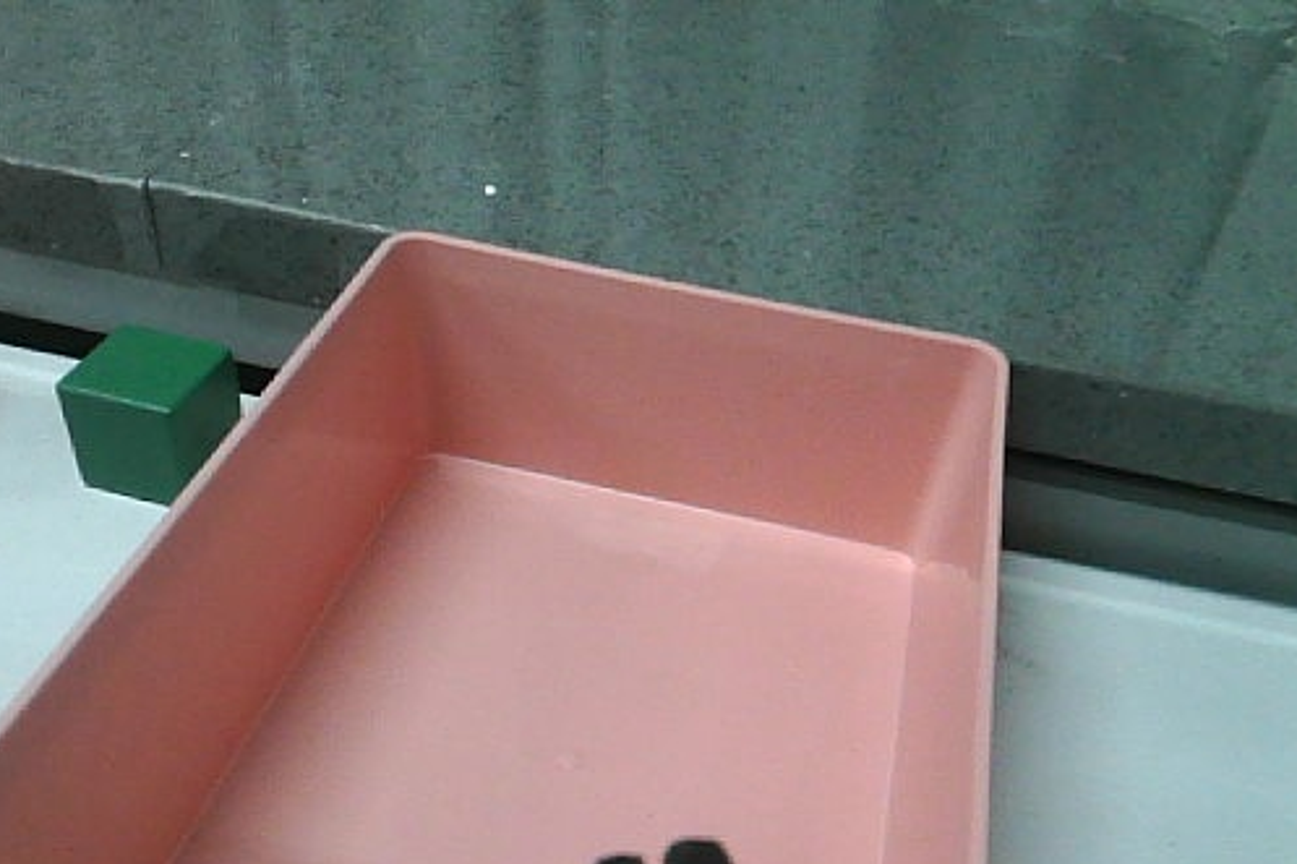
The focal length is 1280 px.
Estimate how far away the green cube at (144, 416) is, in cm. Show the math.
Actual span ≈ 6.8 cm
Edge pixels: (127, 495), (163, 332)
Span in pixels = √((163 − 127)² + (495 − 332)²) = 167 px
Depth = focal length × actual span / span in pixels = 1280 × 6.8 / 167 = 52.1 cm
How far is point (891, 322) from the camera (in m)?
0.502
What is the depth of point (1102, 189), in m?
0.611
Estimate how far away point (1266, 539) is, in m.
0.531
